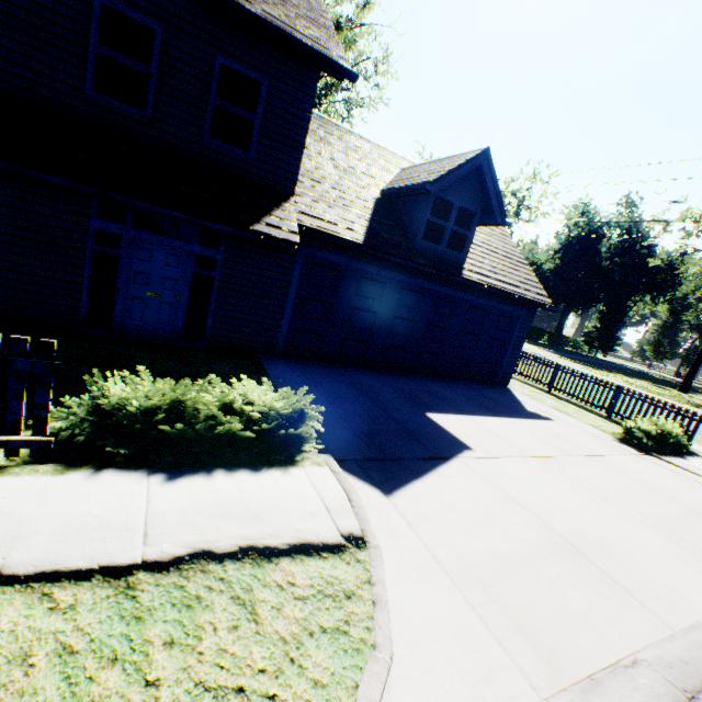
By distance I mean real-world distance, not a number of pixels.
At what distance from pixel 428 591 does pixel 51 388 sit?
4.04m

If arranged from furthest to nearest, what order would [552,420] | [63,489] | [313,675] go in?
[552,420], [63,489], [313,675]

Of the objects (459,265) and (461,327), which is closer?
(459,265)

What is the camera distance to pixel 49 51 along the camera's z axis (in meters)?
6.04

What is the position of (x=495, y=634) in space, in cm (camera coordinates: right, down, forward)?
(122, 240, 296)

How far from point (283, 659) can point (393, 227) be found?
33.7 ft

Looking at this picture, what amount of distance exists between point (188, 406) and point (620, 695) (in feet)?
15.7

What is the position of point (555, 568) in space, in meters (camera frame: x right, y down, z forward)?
(2.31, 2.46, 3.96)

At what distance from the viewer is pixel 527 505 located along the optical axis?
5164 mm

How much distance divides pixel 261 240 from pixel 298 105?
347 cm

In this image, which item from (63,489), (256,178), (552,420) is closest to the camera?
(63,489)

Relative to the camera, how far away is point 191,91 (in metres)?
7.02

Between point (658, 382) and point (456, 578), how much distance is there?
52.0 metres

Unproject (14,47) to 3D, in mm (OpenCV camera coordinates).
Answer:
(-5612, -5063, 5859)

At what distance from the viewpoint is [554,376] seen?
1534 cm

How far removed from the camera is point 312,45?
24.6 feet

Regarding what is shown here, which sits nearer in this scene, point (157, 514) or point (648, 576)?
point (157, 514)

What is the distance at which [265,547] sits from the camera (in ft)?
10.3

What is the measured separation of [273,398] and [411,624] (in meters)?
3.06

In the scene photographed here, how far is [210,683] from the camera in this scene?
2.07 m

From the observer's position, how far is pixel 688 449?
11039 millimetres

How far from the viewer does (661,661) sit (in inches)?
124

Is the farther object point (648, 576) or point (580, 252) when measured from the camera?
point (580, 252)
